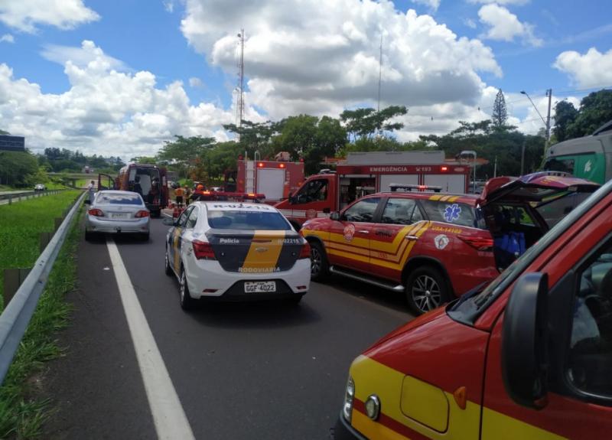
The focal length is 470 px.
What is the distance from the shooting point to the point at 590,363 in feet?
4.83

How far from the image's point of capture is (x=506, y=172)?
58000 millimetres

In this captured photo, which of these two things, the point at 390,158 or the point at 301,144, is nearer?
the point at 390,158

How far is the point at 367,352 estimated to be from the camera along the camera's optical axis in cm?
218

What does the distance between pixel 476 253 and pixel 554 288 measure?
4.33 m

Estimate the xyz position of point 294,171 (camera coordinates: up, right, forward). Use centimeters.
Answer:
(189, -43, 1802)

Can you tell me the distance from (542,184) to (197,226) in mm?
4269

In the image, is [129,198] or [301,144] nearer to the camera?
[129,198]

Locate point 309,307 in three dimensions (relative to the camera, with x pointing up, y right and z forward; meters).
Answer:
(-1.23, 0.05, 6.59)

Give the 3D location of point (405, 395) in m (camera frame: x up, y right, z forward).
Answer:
(-0.70, 0.40, 1.85)

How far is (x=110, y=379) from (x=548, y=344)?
12.1ft

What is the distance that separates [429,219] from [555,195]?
2120mm

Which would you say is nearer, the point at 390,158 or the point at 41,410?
the point at 41,410

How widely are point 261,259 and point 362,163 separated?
7188mm

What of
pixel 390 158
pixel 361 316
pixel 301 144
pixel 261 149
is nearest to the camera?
pixel 361 316

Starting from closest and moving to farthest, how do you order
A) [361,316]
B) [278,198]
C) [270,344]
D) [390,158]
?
1. [270,344]
2. [361,316]
3. [390,158]
4. [278,198]

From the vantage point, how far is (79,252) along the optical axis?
10.6 m

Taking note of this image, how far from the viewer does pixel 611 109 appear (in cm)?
3072

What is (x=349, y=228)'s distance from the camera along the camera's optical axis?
24.9 ft

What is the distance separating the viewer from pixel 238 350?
4781 mm

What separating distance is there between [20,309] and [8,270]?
0.93 meters

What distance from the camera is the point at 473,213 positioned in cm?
586

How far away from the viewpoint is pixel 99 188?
2878cm
